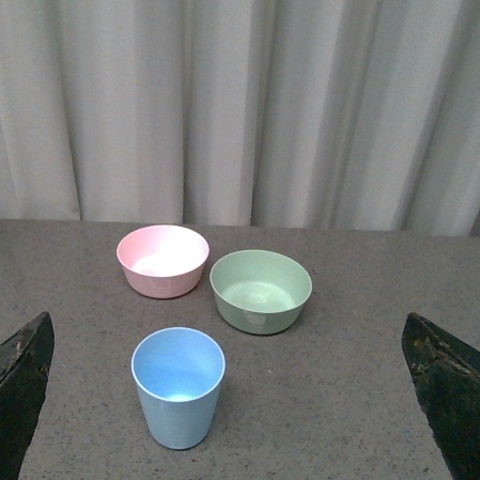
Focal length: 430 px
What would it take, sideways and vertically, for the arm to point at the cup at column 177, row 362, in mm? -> 15 mm to the left, 236 mm down.
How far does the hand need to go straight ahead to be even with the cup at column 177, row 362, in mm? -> 203 mm.
